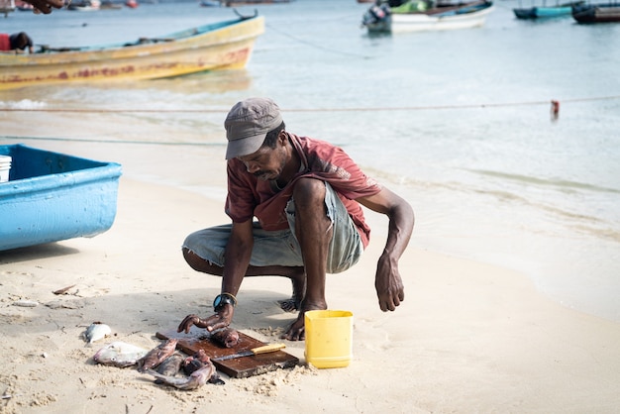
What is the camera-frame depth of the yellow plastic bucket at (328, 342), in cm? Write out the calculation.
Edges: (328, 309), (328, 368)
Actual span across the view ~ 22.0 cm
Apparent span = 368 - 309 = 59 px
Focal length ~ 770 px
Distance = focal length * actual span / apparent span = 770 * 22.0 / 59 = 287.1 cm
